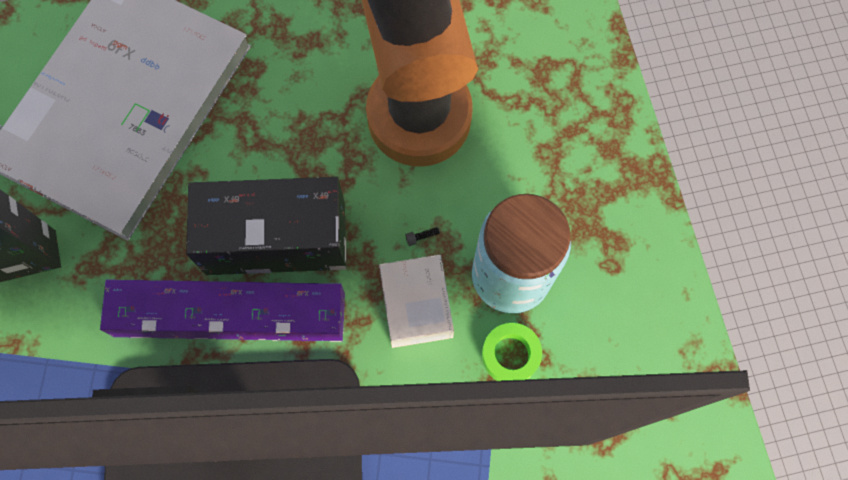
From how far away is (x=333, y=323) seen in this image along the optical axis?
30.70 inches

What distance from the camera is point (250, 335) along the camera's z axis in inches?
31.20

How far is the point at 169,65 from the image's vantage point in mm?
865

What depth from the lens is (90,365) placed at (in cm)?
80.8

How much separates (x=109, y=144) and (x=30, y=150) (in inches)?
2.87

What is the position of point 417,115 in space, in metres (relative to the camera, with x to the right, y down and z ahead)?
(-0.006, -0.109, 0.795)

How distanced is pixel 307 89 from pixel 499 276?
11.79 inches

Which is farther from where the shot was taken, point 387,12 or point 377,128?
point 377,128

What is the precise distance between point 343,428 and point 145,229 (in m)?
0.48

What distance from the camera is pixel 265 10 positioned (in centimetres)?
90.7

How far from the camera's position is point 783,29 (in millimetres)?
1962

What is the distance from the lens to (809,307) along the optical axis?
1.79 meters

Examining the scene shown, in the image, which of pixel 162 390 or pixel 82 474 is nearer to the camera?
pixel 162 390

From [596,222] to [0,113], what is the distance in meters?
0.58

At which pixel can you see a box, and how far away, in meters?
(416, 301), 0.790 meters

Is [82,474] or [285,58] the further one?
[285,58]

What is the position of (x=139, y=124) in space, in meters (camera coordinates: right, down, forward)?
(-0.266, -0.108, 0.848)

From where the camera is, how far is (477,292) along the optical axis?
0.82m
